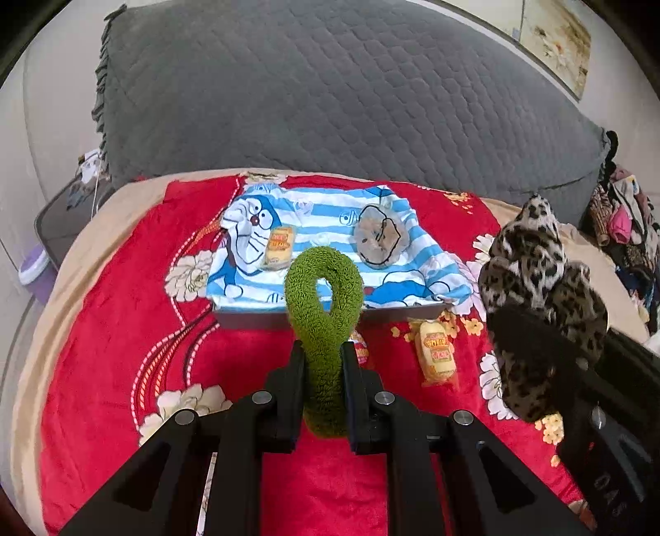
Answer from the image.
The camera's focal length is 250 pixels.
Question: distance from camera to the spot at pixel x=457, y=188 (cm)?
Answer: 70 centimetres

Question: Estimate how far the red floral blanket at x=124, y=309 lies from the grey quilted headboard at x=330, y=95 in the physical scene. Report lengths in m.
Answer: 0.63 metres

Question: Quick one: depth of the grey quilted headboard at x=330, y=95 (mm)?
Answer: 510 millimetres

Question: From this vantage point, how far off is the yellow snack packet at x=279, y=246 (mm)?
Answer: 365 millimetres

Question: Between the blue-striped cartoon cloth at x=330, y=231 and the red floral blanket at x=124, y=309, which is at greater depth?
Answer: the blue-striped cartoon cloth

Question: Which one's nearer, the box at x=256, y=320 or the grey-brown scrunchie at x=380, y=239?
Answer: the box

